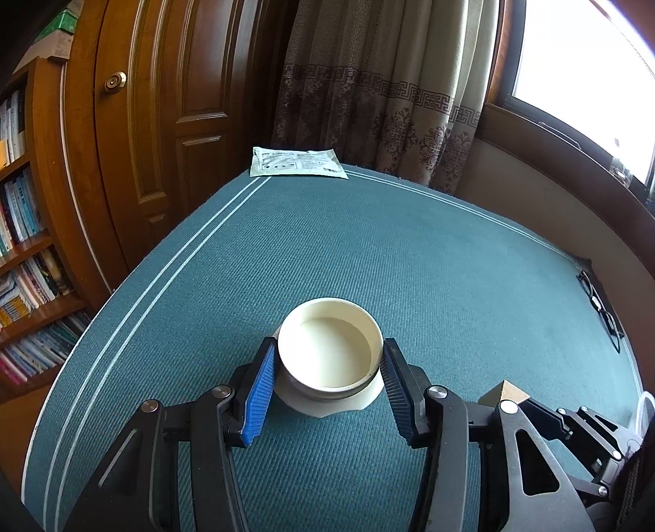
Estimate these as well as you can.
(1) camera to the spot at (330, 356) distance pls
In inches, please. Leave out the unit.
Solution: 4.5
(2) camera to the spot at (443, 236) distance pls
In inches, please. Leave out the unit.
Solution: 11.2
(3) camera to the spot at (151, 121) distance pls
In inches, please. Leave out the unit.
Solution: 20.7
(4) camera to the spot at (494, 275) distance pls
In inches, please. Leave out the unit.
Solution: 9.8
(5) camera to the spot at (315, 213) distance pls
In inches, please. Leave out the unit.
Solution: 10.8
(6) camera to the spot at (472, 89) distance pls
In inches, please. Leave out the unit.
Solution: 16.2
